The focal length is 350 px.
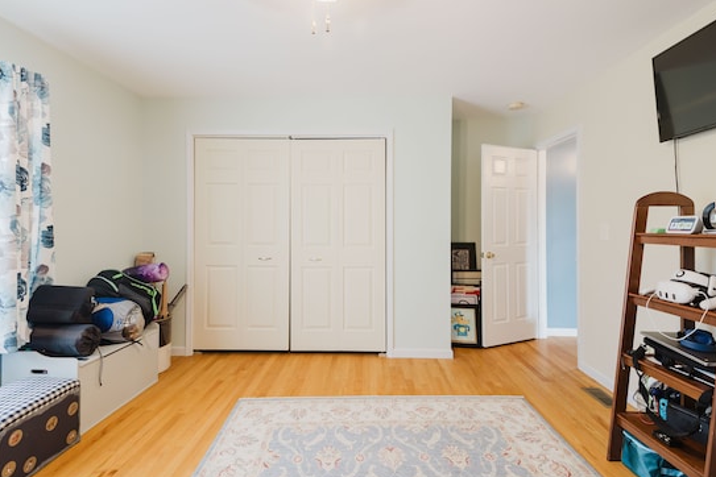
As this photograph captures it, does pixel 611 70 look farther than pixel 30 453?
Yes

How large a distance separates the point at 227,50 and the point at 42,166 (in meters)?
1.39

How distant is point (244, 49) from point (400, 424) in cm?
266

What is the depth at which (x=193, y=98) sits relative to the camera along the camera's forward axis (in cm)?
327

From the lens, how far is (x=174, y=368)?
308 cm

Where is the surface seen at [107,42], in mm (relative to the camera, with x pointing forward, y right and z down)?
(2286, -1684, -1318)

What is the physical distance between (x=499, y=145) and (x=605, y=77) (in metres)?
1.22

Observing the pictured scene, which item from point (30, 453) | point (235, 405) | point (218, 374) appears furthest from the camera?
point (218, 374)

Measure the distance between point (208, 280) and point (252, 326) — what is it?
23.9 inches

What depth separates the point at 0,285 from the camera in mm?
1936

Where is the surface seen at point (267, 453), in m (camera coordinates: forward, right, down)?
(1.93, -0.49, 1.16)

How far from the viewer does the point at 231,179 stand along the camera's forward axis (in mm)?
3327

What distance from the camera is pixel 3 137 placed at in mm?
1926

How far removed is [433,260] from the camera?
3.30 metres

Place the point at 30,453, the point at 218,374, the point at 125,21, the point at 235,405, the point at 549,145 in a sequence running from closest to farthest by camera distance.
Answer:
the point at 30,453 → the point at 125,21 → the point at 235,405 → the point at 218,374 → the point at 549,145

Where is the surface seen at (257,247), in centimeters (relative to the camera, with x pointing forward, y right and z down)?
(336, -96, 8)

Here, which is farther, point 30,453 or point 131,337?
point 131,337

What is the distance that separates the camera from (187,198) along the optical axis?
331 centimetres

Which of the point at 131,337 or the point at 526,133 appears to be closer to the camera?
the point at 131,337

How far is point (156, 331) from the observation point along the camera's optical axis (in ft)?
9.13

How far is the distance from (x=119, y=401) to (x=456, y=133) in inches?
152

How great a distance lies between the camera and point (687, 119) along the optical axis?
1951 millimetres

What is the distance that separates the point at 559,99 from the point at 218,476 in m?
3.89
